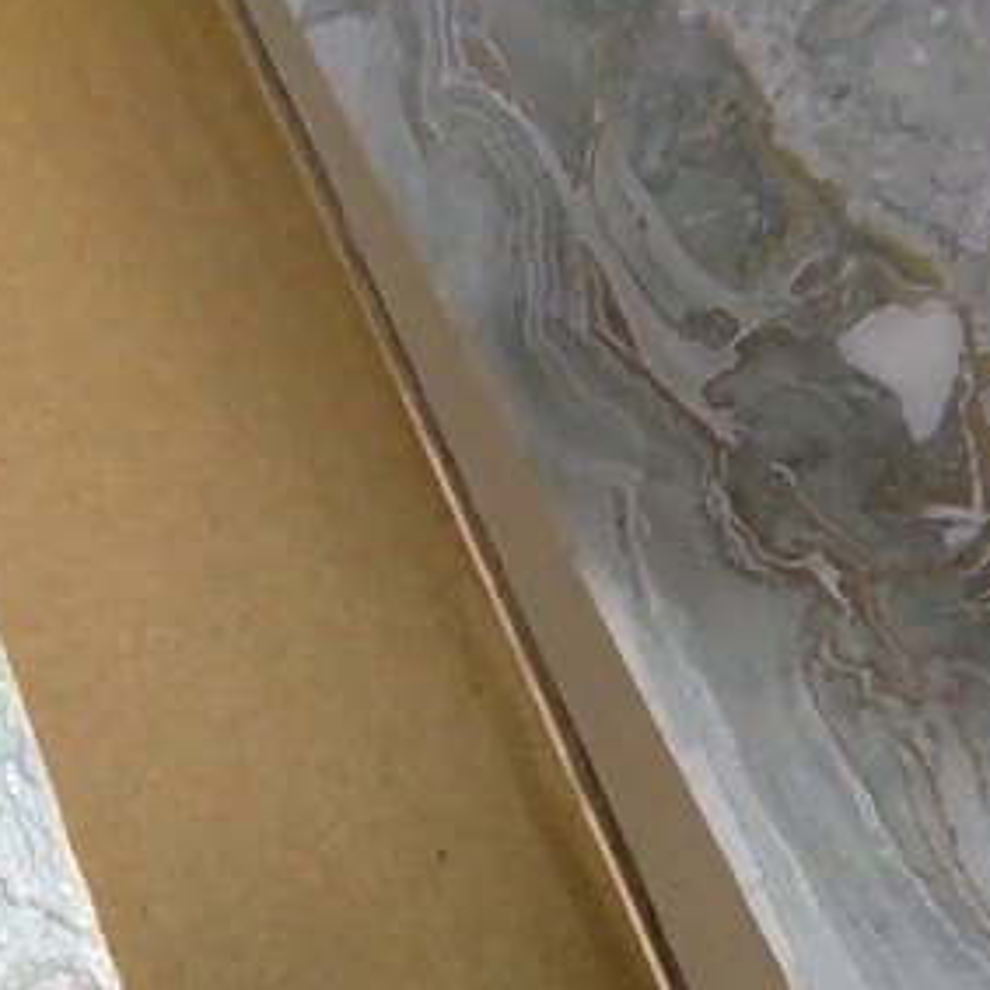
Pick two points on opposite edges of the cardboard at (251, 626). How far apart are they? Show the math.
Physical span ≈ 3.5 cm
Edges: (31, 712), (465, 544)
Span in the image = sqrt((465 - 31)^2 + (712 - 544)^2) = 465 px
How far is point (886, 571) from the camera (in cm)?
22.0
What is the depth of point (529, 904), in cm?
9.6
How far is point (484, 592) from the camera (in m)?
0.106
